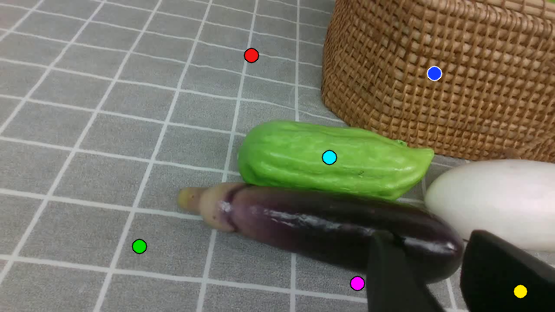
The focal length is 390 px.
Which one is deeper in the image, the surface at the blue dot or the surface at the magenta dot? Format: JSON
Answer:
{"estimate": "surface at the blue dot"}
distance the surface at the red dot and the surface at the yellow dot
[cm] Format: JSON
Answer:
{"estimate_cm": 34}
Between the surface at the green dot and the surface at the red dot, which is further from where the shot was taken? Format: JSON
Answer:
{"estimate": "surface at the red dot"}
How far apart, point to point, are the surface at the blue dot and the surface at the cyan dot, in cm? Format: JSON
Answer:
{"estimate_cm": 11}
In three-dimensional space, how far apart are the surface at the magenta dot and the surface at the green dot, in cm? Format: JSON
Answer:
{"estimate_cm": 13}
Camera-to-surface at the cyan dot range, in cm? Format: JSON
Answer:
{"estimate_cm": 24}
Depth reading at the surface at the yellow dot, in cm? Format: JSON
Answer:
{"estimate_cm": 9}
